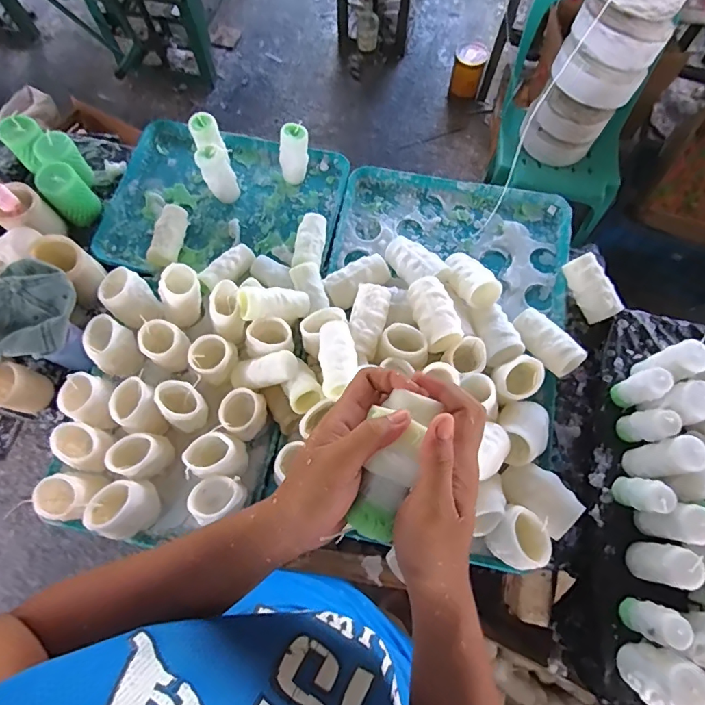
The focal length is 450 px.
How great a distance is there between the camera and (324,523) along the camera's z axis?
1.027ft

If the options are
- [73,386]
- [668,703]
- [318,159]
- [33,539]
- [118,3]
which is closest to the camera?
[668,703]

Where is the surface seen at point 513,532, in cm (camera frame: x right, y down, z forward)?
(22.0, 24.5, 61.6)

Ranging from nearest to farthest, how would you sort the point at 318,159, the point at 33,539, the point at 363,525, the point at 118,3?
the point at 363,525, the point at 318,159, the point at 33,539, the point at 118,3

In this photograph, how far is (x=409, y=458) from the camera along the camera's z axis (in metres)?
0.32

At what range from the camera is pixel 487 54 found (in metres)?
1.72

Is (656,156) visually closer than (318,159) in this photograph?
No

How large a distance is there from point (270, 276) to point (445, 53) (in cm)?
167.4

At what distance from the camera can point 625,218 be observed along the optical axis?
142.4cm

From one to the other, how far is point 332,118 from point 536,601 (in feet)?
5.85

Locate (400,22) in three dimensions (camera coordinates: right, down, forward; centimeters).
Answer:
(19.5, -133.7, 182.8)

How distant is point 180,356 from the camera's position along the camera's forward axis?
2.415 ft

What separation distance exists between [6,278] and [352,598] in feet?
2.24

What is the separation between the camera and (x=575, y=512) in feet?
2.10

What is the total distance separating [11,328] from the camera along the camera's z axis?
0.71 metres

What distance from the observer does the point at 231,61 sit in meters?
1.89

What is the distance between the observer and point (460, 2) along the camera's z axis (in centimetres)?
203.8

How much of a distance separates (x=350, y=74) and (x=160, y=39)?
76.4 centimetres

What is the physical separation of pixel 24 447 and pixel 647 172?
2090 mm

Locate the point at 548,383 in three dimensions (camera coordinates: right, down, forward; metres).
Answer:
(0.333, 0.053, 0.767)

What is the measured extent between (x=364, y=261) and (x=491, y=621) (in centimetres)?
84.2

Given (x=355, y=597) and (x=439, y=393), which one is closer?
(x=439, y=393)

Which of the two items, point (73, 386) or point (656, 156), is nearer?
point (73, 386)
